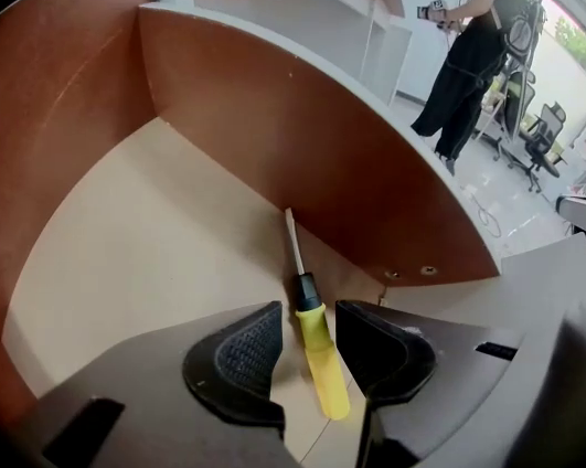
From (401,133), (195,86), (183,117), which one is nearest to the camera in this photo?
(401,133)

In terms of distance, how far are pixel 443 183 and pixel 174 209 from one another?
149 mm

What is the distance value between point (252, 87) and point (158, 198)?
9.7 cm

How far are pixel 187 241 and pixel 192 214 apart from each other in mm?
19

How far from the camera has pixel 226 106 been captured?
0.236 ft

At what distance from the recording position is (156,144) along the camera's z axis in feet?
0.348

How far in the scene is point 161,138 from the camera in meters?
0.108

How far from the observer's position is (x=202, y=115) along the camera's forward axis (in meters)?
0.086

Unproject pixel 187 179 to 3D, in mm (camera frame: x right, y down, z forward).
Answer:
(-79, -39, 110)

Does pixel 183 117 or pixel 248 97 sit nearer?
pixel 248 97

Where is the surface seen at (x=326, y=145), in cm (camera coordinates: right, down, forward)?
(1.4, -3.8, 6.4)

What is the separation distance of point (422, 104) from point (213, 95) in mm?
2888

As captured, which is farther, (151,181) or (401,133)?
(151,181)

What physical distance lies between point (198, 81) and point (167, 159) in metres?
0.068

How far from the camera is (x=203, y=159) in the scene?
117mm

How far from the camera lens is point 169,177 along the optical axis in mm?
106

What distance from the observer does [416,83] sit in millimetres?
1345

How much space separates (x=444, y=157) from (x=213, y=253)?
1508 mm

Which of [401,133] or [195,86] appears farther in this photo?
[195,86]

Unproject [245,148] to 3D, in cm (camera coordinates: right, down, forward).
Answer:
(-2.9, -5.1, 9.2)

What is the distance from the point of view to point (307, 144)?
0.069 metres

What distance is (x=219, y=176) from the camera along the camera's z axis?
11.8 cm

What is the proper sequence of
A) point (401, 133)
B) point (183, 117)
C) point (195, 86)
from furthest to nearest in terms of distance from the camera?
point (183, 117)
point (195, 86)
point (401, 133)
